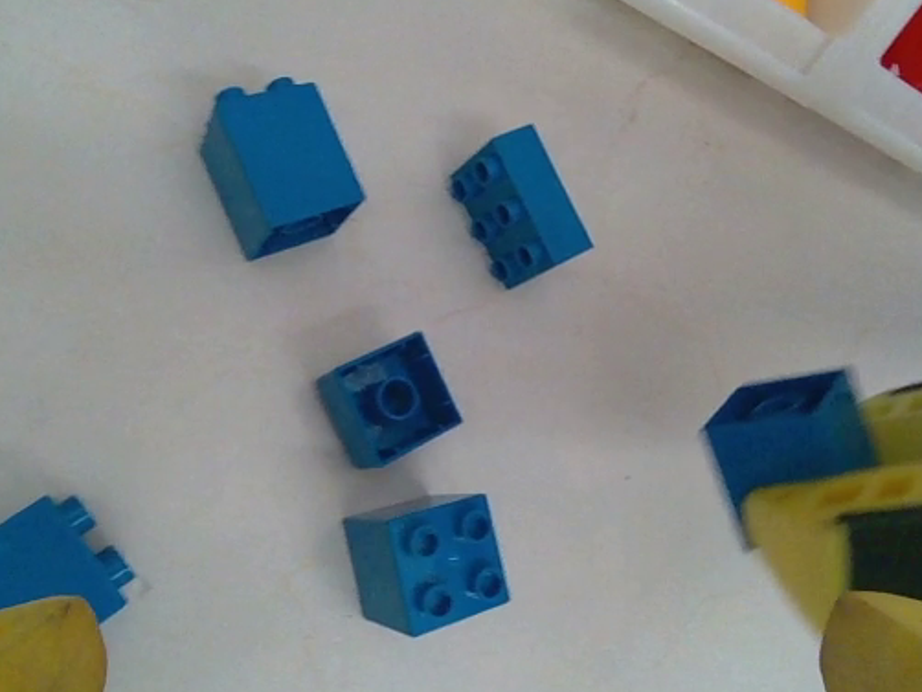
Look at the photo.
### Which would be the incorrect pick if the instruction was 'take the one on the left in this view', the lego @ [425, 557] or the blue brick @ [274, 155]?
the lego

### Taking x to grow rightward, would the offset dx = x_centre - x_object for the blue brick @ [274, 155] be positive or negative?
positive

